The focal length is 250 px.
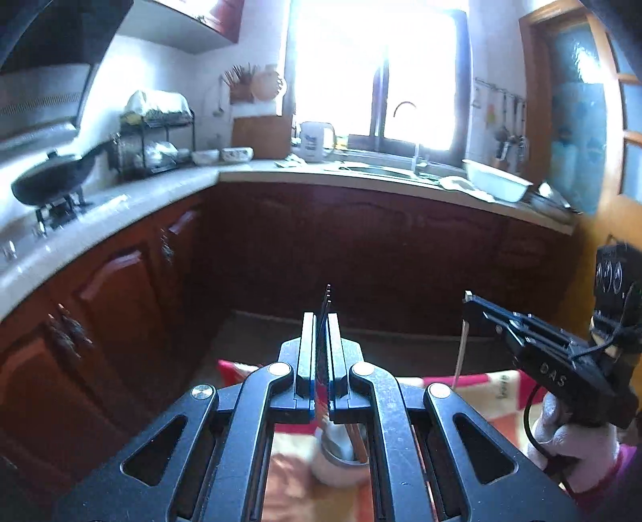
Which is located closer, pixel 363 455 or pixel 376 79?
pixel 363 455

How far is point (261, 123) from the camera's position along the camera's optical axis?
50.59 inches

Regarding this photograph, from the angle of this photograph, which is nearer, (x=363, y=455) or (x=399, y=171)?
(x=363, y=455)

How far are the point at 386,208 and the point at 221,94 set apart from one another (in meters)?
1.267

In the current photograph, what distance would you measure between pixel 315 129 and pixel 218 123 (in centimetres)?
68.8

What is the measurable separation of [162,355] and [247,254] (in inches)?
22.62

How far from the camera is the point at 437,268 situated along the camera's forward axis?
97.7cm

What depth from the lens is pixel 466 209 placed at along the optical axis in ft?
2.737

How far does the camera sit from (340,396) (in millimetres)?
74

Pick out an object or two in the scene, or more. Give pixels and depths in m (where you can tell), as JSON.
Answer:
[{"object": "metal fork", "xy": [325, 299]}, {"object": "white utensil holder", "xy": [341, 462], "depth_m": 0.213}, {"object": "white counter", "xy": [120, 201], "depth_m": 0.509}, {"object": "wooden door", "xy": [602, 121]}]

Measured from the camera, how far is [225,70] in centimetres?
113.9

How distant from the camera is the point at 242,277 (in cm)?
115.5

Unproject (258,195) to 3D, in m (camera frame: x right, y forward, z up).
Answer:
(-0.238, 0.948, 0.272)

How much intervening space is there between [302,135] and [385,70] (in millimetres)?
674

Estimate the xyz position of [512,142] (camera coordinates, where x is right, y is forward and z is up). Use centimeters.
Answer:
(117.7, 101.8, 73.0)

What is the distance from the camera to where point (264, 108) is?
1262mm

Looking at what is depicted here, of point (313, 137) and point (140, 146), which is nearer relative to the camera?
point (140, 146)

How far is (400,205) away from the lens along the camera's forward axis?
0.884m
